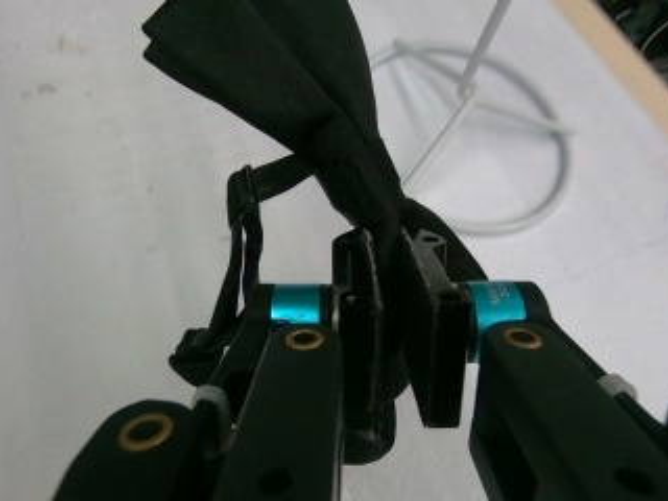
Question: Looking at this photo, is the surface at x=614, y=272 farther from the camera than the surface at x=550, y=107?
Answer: No

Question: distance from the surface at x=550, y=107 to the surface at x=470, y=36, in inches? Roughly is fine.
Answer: Around 3 in

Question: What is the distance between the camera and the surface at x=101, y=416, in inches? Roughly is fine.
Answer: Around 7 in

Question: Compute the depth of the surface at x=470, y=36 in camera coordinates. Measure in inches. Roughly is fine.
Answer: Around 12 in

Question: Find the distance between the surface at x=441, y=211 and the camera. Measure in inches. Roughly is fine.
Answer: Around 9 in

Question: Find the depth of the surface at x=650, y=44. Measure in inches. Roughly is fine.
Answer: Around 51 in

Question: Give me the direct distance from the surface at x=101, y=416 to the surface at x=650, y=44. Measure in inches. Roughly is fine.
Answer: Around 65 in

